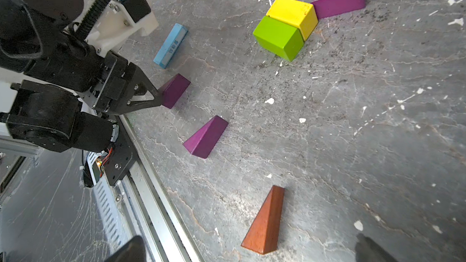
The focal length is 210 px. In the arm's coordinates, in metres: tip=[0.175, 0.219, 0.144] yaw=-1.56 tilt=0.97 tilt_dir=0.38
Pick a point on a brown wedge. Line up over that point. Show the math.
Brown wedge: at (266, 223)
Going straight down, the gripper lands at: (319, 235)
Error right in the picture ≈ -0.043 m
Error up in the picture ≈ 0.009 m
Picture right, in the arm's axes = (cos(yaw), sin(yaw)) = (cos(-1.56), sin(-1.56)) = (0.011, -1.000)
Picture up, in the arm's axes = (-sin(yaw), cos(yaw)) = (1.000, 0.011)
Move = error right × picture right + error up × picture up = -0.043 × (0.011, -1.000) + 0.009 × (1.000, 0.011) = (0.009, 0.043) m
Target = tip + move = (0.175, 0.219) + (0.009, 0.043) = (0.184, 0.262) m
Distance to move = √(0.009² + 0.043²) = 0.044 m
Lined up before the move (within 0.02 m)? 0.044 ≥ 0.02, so no
